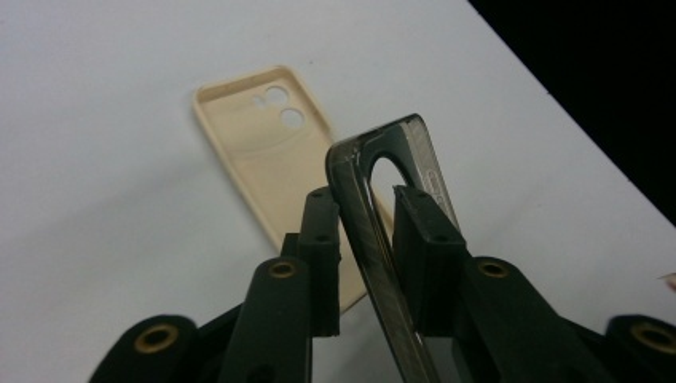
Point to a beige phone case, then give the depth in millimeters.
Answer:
[255, 150], 232 millimeters

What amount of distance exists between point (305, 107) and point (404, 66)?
0.116 meters

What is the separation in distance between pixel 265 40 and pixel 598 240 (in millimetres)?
345

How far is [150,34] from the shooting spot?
24.2cm

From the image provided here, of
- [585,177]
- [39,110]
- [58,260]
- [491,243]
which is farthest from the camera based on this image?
[585,177]

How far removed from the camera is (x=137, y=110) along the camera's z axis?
217 millimetres

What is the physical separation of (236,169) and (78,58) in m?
0.121

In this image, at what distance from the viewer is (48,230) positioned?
0.574ft

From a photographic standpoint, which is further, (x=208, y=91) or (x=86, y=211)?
(x=208, y=91)

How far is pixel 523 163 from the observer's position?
321 mm

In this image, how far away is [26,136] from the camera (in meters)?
0.189

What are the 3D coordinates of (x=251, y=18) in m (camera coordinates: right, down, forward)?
(-0.070, -0.141, 0.280)

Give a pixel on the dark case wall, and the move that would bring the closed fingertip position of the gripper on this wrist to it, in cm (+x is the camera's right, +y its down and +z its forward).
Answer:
(356,198), offset (-0.5, -0.6, -1.9)

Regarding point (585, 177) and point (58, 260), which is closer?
point (58, 260)

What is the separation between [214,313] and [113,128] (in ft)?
0.413

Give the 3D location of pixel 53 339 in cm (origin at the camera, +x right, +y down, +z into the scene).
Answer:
(-13.2, 6.8, 15.9)

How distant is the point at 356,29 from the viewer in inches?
12.50

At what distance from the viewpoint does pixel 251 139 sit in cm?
23.5

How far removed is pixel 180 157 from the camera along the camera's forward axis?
214 mm
